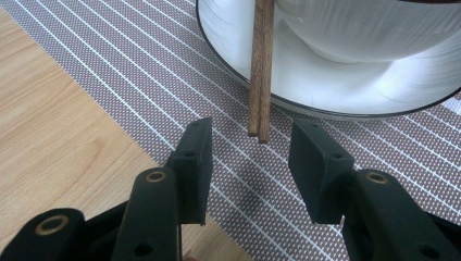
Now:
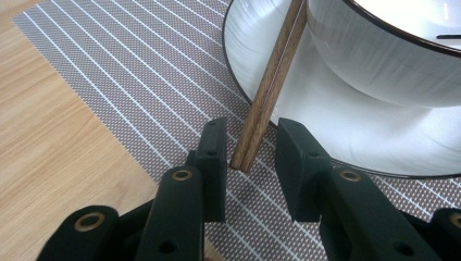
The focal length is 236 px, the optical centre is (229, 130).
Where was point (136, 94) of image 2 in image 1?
[115, 62]
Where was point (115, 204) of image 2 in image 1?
[92, 158]
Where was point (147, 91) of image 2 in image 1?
[126, 60]
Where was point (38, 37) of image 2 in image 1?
[17, 11]
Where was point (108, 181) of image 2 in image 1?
[85, 137]
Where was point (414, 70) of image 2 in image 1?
[355, 14]
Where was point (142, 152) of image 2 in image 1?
[120, 112]
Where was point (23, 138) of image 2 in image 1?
[0, 101]
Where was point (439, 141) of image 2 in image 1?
[389, 97]
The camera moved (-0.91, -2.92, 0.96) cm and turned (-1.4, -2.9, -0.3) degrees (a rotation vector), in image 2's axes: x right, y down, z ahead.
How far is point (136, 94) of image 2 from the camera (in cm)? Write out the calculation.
In image 1: (115, 62)
Lens distortion: small
Corrected for the turn = (115, 62) rotated by (1.4, 2.9, 0.3) degrees = (129, 57)
Parallax in y = 57 - 94 = -37 px
Pixels from centre = 57 - 130 = -73 px
Depth = (focal length × move down - pixels from centre × move ahead) / parallax = (236 × (-2.92) - (-73) × 0.96) / (-37) = (-689.12 - (-70.08)) / (-37) = -619.04 / (-37) = 16.7 cm
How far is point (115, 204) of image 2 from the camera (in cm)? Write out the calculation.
In image 1: (92, 158)
Lens distortion: small
Corrected for the turn = (92, 158) rotated by (1.4, 2.9, 0.3) degrees = (108, 151)
Parallax in y = 151 - 204 = -53 px
Pixels from centre = 151 - 130 = 21 px
Depth = (focal length × move down - pixels from centre × move ahead) / parallax = (236 × (-2.92) - 21 × 0.96) / (-53) = (-689.12 - 20.16) / (-53) = -709.28 / (-53) = 13.4 cm
